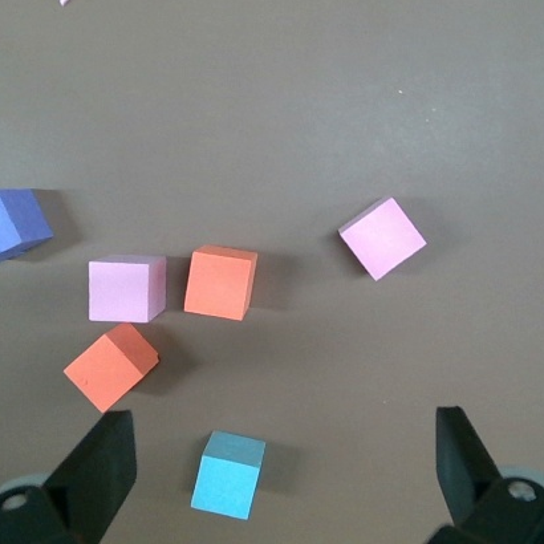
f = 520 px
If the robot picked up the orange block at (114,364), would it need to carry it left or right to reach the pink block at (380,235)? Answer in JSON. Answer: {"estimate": "right"}
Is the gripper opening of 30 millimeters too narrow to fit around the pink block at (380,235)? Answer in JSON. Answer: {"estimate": true}
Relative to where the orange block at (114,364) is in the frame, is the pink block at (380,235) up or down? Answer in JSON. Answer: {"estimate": "up"}
